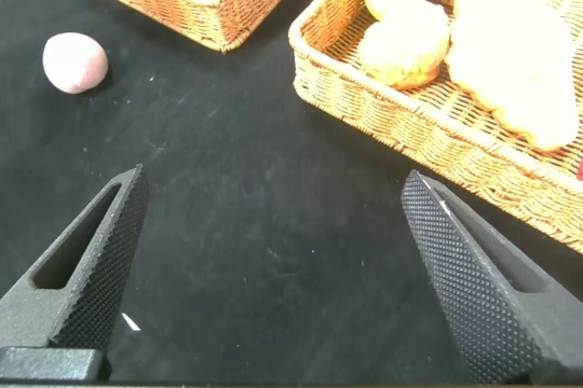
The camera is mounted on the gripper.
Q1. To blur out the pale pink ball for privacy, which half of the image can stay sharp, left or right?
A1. right

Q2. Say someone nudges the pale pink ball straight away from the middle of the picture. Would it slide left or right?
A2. left

